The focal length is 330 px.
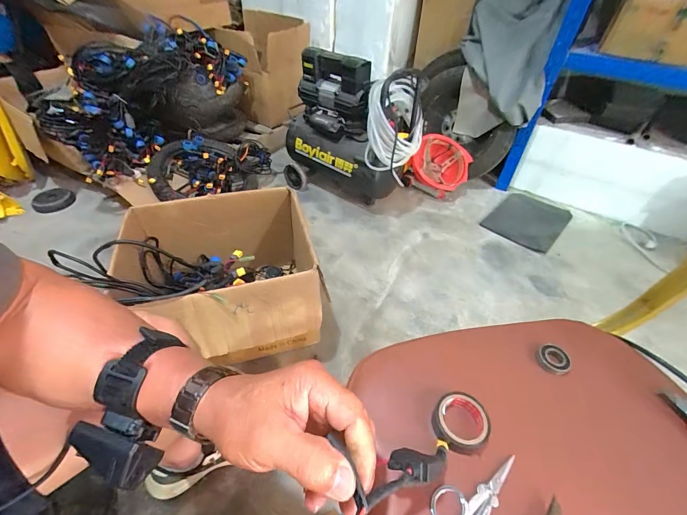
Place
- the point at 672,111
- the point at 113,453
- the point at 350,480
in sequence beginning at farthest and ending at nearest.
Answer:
the point at 672,111 → the point at 113,453 → the point at 350,480

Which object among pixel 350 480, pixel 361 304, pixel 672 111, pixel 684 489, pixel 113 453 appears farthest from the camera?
pixel 672 111

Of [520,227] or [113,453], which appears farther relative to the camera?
[520,227]

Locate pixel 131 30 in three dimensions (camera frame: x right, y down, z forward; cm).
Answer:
(-73.5, -78.9, 113.7)

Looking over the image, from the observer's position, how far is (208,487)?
63.9 centimetres

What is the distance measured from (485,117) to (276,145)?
90.2 centimetres

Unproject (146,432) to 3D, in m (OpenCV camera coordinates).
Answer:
(-0.158, 0.141, 0.263)

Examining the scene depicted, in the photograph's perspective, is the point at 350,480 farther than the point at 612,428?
No

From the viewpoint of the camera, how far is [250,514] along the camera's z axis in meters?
0.608

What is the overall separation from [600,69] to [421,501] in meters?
1.372

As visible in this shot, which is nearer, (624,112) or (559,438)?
(559,438)

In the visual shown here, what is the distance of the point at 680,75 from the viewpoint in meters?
1.004

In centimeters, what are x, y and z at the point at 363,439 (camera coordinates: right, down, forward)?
(1.3, 11.7, 21.0)

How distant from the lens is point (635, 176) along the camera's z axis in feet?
3.871

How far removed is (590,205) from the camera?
4.237 feet

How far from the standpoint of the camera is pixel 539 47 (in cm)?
113.7

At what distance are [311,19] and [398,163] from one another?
2.737 ft

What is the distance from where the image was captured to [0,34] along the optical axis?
1.300 meters

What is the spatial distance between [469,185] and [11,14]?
1.919 m

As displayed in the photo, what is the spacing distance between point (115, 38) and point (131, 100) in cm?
21.8

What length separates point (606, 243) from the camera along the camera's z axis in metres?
1.241

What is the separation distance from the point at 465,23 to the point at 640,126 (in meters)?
0.746

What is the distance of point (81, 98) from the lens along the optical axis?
108.3 centimetres
